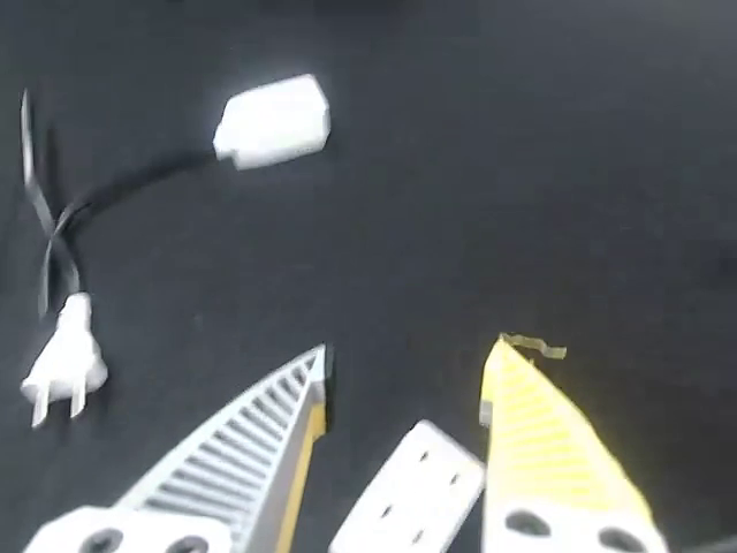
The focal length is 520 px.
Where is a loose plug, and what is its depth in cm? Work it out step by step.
Position in the image: (63, 369)
Edges: (41, 350), (102, 383)
Size in pixels = sqrt((102 - 41)**2 + (383 - 350)**2) = 69 px
Physical size ~ 2.6 cm
Distance from the camera = focal length * physical size / size in pixels = 520 * 2.6 / 69 = 19.6 cm
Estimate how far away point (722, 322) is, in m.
0.246
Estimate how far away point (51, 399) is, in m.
0.198
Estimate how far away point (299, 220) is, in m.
0.259
